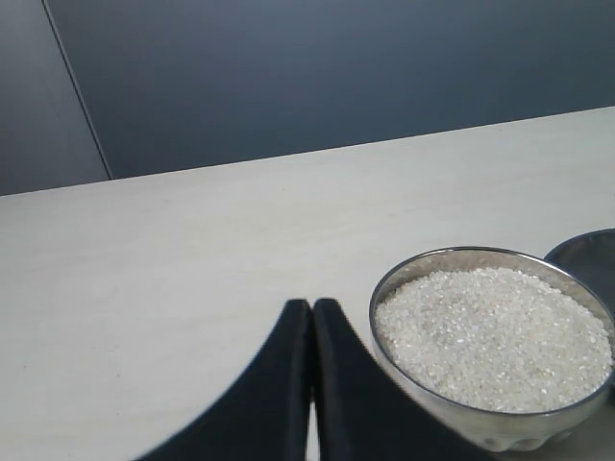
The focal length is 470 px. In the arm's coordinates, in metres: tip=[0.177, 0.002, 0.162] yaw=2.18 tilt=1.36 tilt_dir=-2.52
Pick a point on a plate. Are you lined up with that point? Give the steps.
Plate: pixel (588, 254)
Where the gripper would land if it went straight down: below the image
Offset right in the image ≈ 0.224 m
Offset up in the image ≈ 0.234 m
Image right, in the arm's axes = (cos(yaw), sin(yaw)) = (cos(2.18), sin(2.18)) = (-0.572, 0.820)
Image up, in the arm's axes = (-sin(yaw), cos(yaw)) = (-0.820, -0.572)
Move = offset right × image right + offset up × image up = 0.224 × (-0.572, 0.820) + 0.234 × (-0.820, -0.572) = (-0.320, 0.050) m
Goal = tip + move = (0.177, 0.002) + (-0.320, 0.050) = (-0.143, 0.052) m
Length of the move = √((-0.320)² + 0.050²) = 0.324 m
Lined up (within 0.02 m)? 0.324 ≥ 0.02, so no
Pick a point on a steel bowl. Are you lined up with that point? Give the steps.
Steel bowl: pixel (538, 424)
Where the gripper would land if it went straight down: below the image
Offset right in the image ≈ 0.099 m
Offset up in the image ≈ 0.051 m
Image right, in the arm's axes = (cos(yaw), sin(yaw)) = (cos(2.18), sin(2.18)) = (-0.572, 0.820)
Image up, in the arm's axes = (-sin(yaw), cos(yaw)) = (-0.820, -0.572)
Move = offset right × image right + offset up × image up = 0.099 × (-0.572, 0.820) + 0.051 × (-0.820, -0.572) = (-0.098, 0.052) m
Goal = tip + move = (0.177, 0.002) + (-0.098, 0.052) = (0.079, 0.054) m
Length of the move = √((-0.098)² + 0.052²) = 0.111 m
Lined up (within 0.02 m)? 0.111 ≥ 0.02, so no
